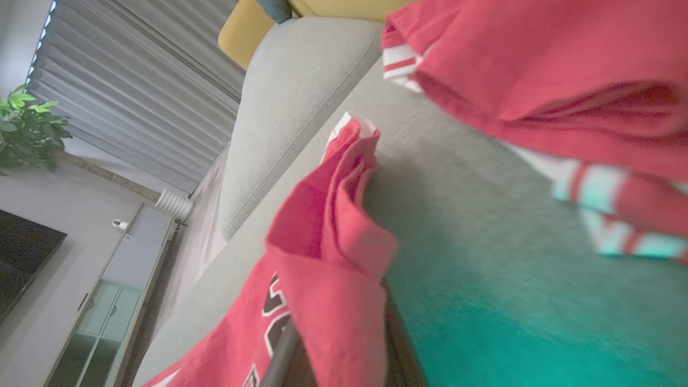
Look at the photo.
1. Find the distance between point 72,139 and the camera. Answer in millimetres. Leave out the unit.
3015
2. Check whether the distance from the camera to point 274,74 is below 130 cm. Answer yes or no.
Yes.
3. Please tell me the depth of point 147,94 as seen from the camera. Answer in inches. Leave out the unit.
120.6
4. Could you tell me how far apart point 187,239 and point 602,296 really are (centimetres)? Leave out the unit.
304.4
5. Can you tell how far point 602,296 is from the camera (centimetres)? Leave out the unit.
7.0
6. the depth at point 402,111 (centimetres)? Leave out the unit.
17.4
